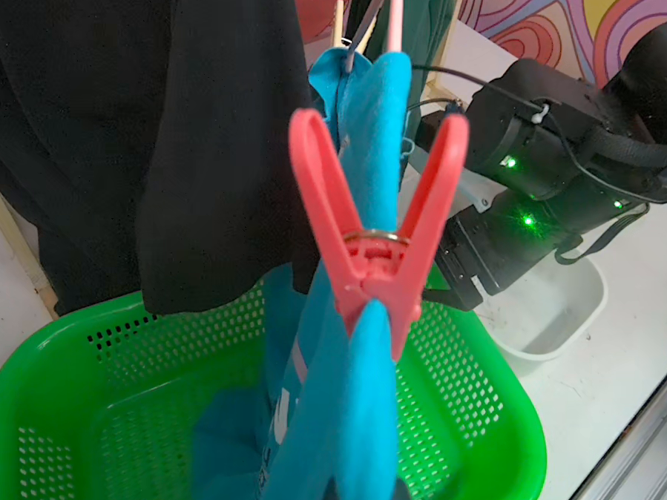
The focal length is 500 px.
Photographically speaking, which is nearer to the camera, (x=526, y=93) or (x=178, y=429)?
(x=526, y=93)

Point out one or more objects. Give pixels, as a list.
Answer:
- red-pink clothespin (375, 248)

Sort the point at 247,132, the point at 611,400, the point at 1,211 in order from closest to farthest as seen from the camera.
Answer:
the point at 247,132
the point at 1,211
the point at 611,400

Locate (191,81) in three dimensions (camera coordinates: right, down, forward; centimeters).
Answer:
(-6.8, -7.8, 24.3)

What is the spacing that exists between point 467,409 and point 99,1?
0.379 meters

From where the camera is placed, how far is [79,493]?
1.293ft

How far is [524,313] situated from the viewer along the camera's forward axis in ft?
1.811

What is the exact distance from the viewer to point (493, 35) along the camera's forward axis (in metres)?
0.978

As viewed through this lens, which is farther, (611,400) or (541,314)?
(541,314)

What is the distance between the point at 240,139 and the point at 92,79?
14.9cm

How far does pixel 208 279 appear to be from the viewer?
0.324m

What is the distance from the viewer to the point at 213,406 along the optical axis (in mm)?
446

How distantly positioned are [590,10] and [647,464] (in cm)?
67.0

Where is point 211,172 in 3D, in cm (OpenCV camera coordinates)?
(-6.6, -4.1, 27.6)

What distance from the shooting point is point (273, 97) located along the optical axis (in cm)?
25.3

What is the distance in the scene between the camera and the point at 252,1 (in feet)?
0.721

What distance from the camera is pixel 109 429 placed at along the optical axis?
1.426 feet

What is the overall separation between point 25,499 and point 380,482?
36.7cm
